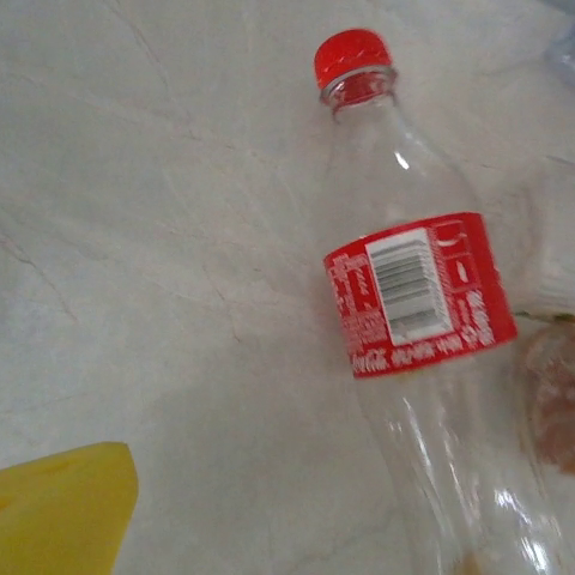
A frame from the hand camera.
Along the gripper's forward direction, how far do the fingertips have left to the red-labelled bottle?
5.8 centimeters.
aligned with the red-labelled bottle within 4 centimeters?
Yes.
